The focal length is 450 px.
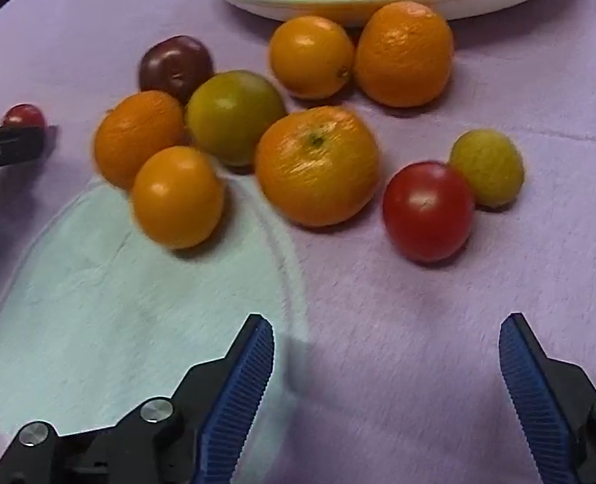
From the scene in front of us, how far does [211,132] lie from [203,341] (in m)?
0.077

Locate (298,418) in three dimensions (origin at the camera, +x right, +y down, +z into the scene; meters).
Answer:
(-0.001, 0.053, 0.128)

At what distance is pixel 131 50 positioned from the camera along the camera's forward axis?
268 mm

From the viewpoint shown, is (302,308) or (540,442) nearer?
(540,442)

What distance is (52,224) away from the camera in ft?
0.655

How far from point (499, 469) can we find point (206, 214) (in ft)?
0.402

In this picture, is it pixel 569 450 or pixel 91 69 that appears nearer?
pixel 569 450

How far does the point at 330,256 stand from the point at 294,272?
0.53 inches

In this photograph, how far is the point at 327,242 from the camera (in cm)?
15.6

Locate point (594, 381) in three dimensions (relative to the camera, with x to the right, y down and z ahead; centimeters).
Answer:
(8.5, 4.4, 10.7)

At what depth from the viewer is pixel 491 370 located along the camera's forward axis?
120 mm

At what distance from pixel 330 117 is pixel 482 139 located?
5.2 centimetres

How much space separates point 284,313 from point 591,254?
105 millimetres

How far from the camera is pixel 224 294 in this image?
0.514 feet

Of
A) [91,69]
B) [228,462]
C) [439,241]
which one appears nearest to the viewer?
[228,462]

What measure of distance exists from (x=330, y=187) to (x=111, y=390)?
0.347ft

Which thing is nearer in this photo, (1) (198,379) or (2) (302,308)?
(1) (198,379)

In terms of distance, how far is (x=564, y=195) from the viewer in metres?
0.142

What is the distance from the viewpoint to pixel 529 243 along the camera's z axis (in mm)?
137

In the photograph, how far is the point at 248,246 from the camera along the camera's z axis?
16.4 centimetres

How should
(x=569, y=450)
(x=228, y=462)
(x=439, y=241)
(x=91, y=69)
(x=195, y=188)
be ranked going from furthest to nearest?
1. (x=91, y=69)
2. (x=195, y=188)
3. (x=439, y=241)
4. (x=228, y=462)
5. (x=569, y=450)

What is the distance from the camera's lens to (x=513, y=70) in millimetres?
179

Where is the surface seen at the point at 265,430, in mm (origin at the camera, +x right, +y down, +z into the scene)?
(-12, 57, 128)
